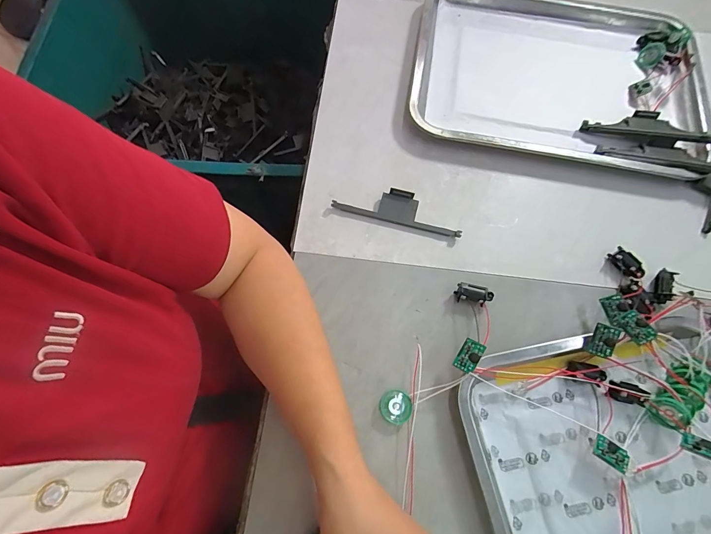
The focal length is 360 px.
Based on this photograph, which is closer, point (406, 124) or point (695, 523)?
point (695, 523)

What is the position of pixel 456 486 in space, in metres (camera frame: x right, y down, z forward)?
(0.086, 0.186, 0.299)

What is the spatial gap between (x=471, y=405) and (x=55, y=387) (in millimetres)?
289

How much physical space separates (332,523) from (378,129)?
1.267 feet

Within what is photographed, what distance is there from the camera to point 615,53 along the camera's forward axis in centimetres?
51.5

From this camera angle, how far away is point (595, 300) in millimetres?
367

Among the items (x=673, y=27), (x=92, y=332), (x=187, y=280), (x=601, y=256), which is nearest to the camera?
(x=92, y=332)

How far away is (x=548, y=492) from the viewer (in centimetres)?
29.7

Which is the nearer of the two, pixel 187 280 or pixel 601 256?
pixel 187 280

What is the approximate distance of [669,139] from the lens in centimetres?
42.3

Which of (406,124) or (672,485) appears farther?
(406,124)

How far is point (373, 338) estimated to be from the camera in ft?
1.13

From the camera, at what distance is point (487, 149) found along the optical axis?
0.42 meters

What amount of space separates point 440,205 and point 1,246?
1.149 feet

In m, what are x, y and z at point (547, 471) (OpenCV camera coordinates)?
(0.164, 0.175, 0.303)

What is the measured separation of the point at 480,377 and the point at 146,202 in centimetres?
28.6

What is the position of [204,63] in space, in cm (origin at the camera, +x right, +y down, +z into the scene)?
(-35.6, -47.8, 85.9)

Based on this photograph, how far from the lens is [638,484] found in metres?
0.30

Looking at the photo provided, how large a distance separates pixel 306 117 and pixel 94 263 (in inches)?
29.61

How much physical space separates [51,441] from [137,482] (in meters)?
0.06

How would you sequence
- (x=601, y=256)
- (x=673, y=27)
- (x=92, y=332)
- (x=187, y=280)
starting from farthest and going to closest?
1. (x=673, y=27)
2. (x=601, y=256)
3. (x=187, y=280)
4. (x=92, y=332)

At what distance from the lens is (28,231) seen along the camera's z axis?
0.15 meters

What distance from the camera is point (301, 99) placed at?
836 mm
